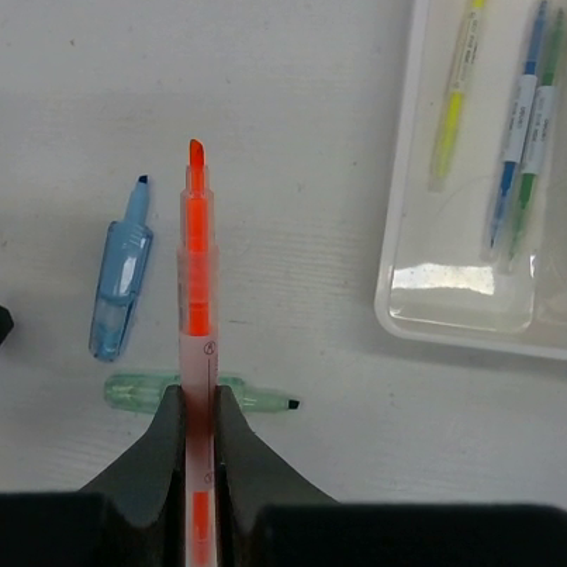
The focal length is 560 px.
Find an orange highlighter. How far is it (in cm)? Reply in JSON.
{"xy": [199, 253], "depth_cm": 12.7}
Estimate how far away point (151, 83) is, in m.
0.344
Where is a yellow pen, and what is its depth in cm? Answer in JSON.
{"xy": [467, 47], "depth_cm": 30.8}
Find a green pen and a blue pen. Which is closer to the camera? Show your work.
Green pen: at (542, 110), depth ≈ 29.4 cm
Blue pen: at (127, 251), depth ≈ 32.8 cm
Depths: 29.4 < 32.8
Closer: green pen
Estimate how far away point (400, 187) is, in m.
0.257
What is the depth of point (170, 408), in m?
0.128
